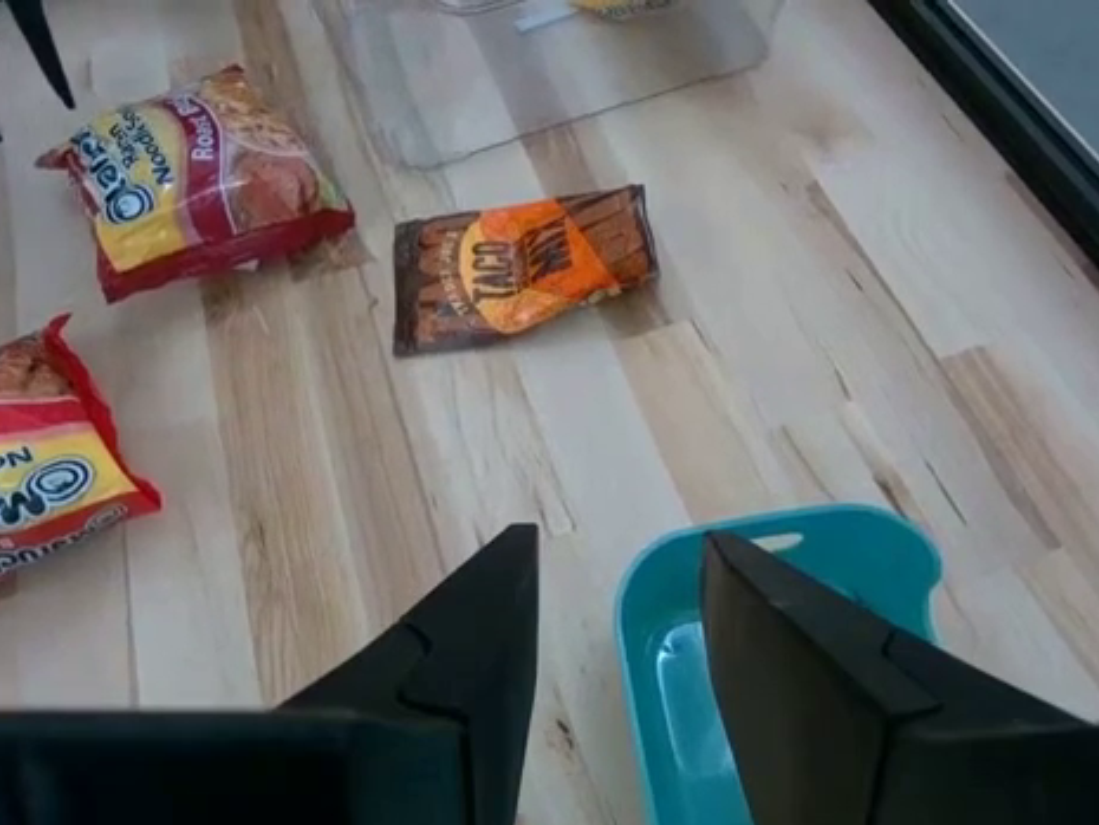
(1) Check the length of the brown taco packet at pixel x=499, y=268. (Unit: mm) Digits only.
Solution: 121
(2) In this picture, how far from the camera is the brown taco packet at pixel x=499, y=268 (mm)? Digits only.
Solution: 361
